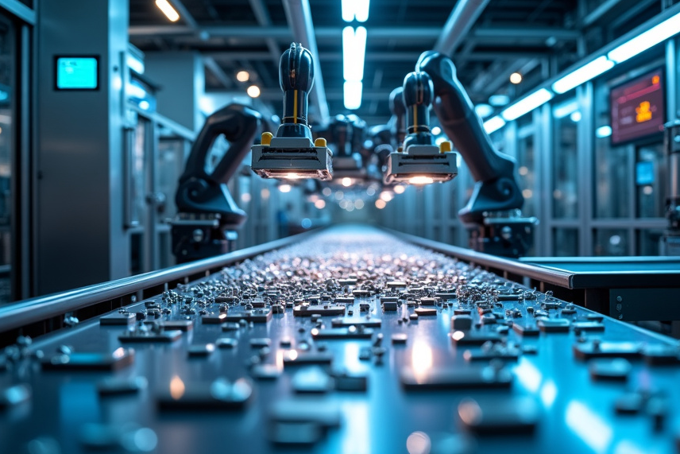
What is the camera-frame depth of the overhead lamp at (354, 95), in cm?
628.1
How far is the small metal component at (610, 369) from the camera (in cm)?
85.8
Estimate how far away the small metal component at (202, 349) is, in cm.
103.9
